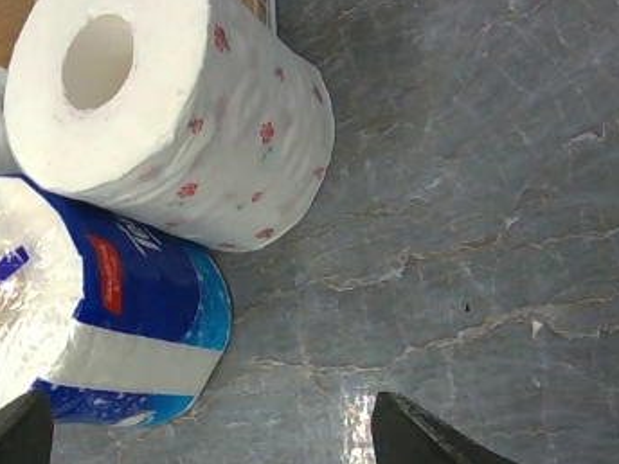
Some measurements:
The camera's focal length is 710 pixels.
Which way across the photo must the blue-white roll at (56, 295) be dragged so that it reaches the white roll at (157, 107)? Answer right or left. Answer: Right
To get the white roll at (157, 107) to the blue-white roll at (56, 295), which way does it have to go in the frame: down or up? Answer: Down
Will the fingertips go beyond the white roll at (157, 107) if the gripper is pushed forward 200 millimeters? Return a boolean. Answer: True
